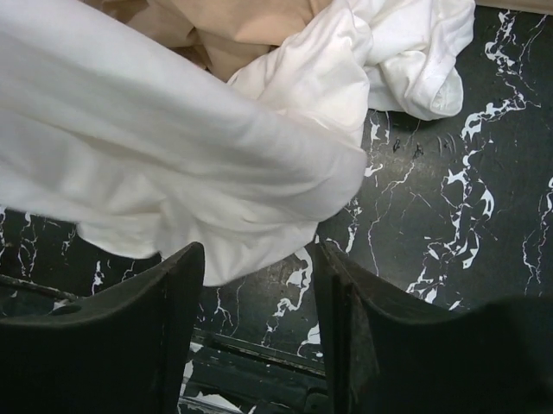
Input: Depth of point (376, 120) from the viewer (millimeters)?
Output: 332 millimeters.
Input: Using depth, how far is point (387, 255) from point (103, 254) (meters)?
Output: 0.302 meters.
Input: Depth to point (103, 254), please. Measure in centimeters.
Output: 37.0 centimeters.
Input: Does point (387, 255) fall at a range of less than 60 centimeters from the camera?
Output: Yes.
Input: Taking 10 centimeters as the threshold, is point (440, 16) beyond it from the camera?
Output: Yes.
